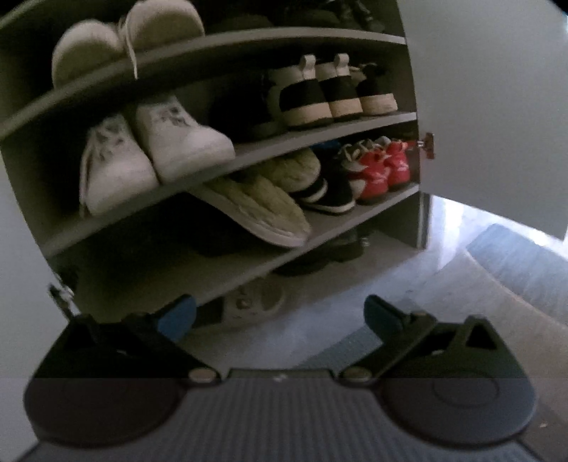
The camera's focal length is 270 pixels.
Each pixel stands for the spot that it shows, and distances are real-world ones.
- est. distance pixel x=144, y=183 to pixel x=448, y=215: 877 millimetres
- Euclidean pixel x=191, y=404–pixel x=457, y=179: 613 millimetres
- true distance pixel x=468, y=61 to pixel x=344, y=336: 603 millimetres
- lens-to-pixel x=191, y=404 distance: 50 millimetres
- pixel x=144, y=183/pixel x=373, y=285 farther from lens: Pixel x=373, y=285
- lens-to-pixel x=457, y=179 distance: 479 millimetres
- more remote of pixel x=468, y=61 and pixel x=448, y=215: Pixel x=448, y=215
